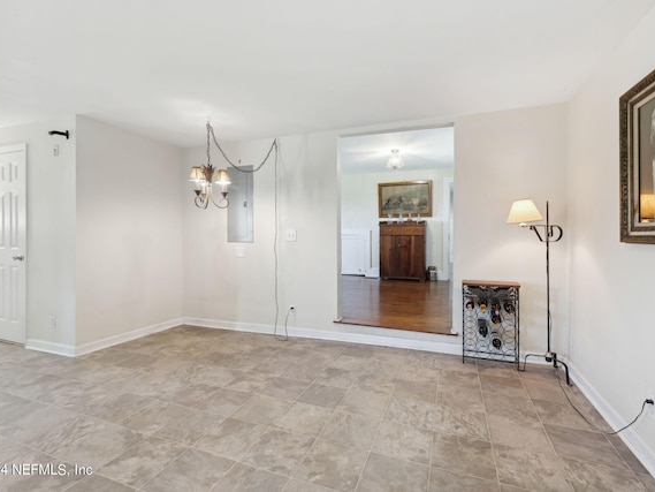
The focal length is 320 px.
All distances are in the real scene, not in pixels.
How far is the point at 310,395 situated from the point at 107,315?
2.58 metres

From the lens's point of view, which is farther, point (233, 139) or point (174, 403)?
point (233, 139)

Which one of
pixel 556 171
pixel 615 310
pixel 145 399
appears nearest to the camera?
pixel 615 310

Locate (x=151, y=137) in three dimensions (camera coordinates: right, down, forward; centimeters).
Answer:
(-217, -134, 397)

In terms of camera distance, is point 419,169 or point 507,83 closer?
point 507,83

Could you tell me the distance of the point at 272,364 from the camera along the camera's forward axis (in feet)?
10.0

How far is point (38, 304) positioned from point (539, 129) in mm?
5358

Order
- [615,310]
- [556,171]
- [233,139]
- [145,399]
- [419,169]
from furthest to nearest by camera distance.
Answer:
[419,169] > [233,139] > [556,171] > [145,399] > [615,310]

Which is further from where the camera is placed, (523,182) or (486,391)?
(523,182)

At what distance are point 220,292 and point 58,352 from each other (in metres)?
1.72

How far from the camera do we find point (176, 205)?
14.4ft

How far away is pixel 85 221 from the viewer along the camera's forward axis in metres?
3.34

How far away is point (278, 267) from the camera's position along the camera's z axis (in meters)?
3.97

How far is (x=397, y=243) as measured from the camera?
22.3 ft

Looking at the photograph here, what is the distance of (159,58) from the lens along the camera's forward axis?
217 centimetres

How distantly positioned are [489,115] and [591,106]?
0.84 metres

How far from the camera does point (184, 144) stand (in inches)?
168

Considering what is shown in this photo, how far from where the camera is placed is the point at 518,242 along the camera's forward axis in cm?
300

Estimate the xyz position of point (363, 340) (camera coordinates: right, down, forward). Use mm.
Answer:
(411, 1075, 3613)

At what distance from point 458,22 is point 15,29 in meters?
2.55

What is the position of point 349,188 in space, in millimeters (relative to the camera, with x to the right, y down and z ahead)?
(533, -1380, 7612)

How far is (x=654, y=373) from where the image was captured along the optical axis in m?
1.61

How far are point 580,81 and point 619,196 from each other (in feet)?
3.75
